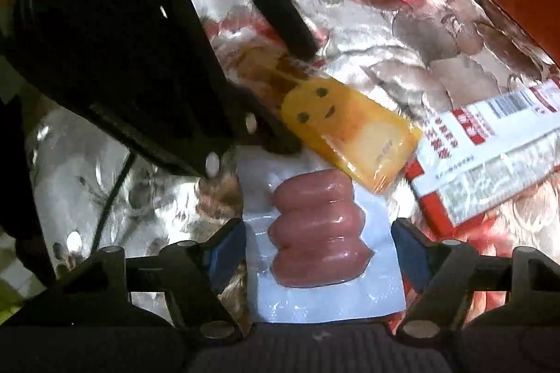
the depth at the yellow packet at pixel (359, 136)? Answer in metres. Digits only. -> 0.168
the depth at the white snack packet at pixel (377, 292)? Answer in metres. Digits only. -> 0.130
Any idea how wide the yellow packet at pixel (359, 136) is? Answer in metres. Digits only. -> 0.037
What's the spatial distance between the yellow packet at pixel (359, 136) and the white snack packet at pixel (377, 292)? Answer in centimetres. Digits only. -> 7.5
